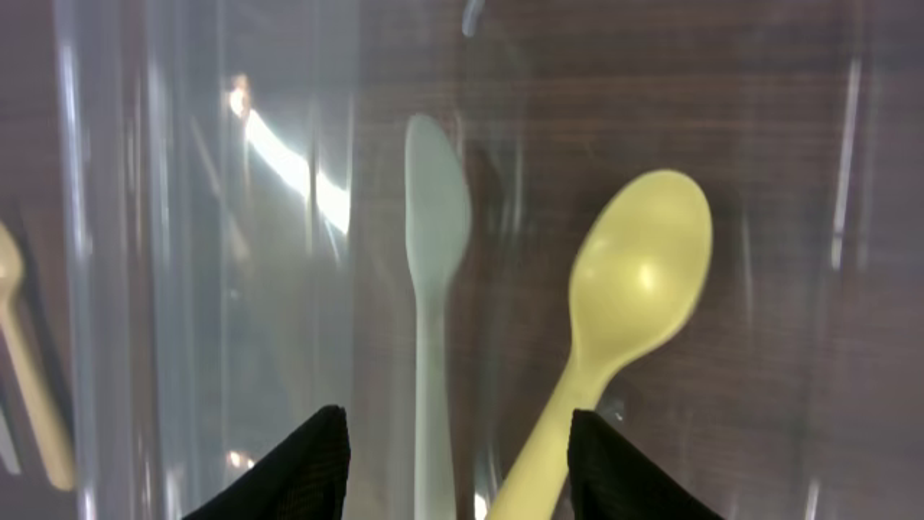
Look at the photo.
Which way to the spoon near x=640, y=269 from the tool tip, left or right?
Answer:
right
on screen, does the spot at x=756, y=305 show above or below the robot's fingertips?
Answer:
above
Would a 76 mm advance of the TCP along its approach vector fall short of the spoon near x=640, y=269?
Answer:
no
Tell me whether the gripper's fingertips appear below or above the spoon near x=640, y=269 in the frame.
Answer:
below
